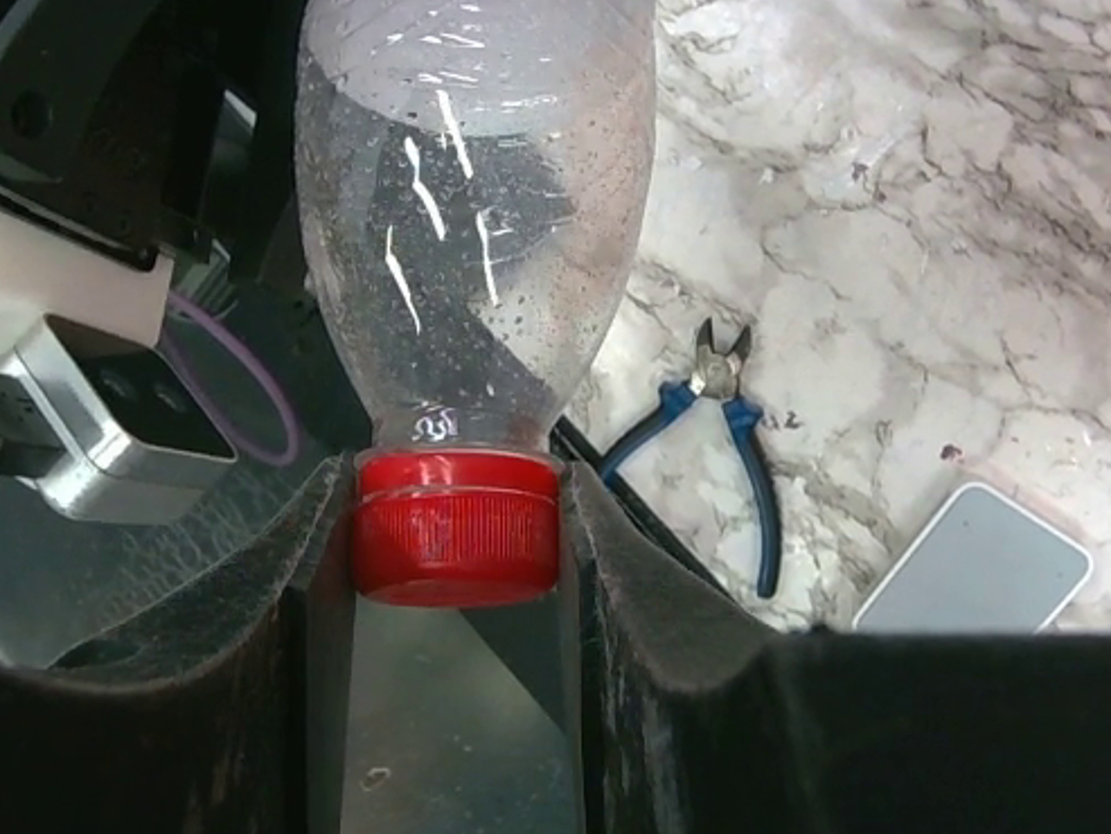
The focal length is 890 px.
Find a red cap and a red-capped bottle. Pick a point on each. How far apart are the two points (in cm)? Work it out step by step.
Red cap: at (456, 528), depth ≈ 12.5 cm
Red-capped bottle: at (476, 61), depth ≈ 13.6 cm
Gap in the image plane ≈ 7.0 cm
Depth gap = 13.6 - 12.5 = 1.1 cm
Total distance = √(gap in the image plane² + depth gap²) = √(7.0² + 1.1²) = 7.1 cm
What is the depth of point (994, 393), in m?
0.441
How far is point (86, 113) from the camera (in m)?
0.160
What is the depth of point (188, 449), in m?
0.194
